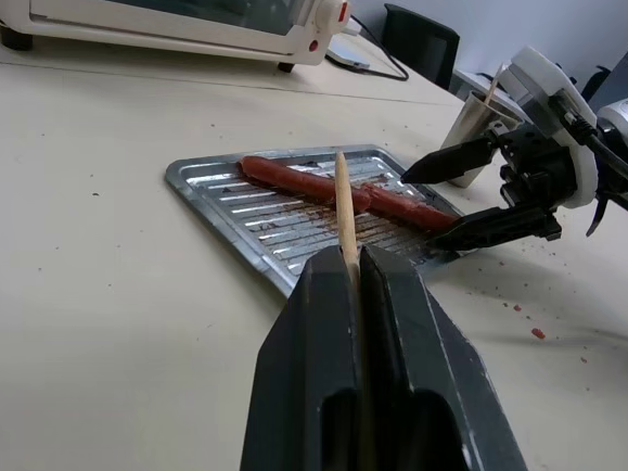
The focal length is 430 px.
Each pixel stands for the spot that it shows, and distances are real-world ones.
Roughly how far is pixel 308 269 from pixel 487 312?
9.07 inches

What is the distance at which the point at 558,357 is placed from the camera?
0.878ft

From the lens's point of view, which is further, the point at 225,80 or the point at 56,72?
the point at 225,80

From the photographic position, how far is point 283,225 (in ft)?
0.824

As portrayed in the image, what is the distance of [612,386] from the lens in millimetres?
266

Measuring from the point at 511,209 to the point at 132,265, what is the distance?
243 millimetres

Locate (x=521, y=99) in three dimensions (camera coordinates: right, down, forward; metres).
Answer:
(0.138, -0.091, 0.282)

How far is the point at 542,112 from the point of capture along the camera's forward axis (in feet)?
0.911

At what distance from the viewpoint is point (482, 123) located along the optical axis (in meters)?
0.426

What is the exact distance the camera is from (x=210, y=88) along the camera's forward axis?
15.11 inches

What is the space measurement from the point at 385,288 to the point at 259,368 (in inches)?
0.96

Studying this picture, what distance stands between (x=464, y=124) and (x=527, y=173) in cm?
15.9

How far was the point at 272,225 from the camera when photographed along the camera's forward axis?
0.247 meters

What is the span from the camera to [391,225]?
1.016 ft

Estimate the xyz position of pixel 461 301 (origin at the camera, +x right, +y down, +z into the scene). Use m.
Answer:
(0.094, 0.042, 0.273)

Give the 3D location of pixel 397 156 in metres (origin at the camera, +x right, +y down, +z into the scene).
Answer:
(0.087, -0.082, 0.447)

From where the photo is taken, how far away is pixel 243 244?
0.704ft

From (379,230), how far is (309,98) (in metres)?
0.242

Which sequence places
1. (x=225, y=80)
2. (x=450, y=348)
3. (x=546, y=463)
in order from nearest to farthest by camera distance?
1. (x=450, y=348)
2. (x=546, y=463)
3. (x=225, y=80)

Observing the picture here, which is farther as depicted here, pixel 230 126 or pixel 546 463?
pixel 230 126

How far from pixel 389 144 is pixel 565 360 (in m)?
0.276

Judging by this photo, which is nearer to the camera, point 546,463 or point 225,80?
point 546,463

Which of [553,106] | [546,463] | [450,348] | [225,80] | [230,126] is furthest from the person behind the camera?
[225,80]
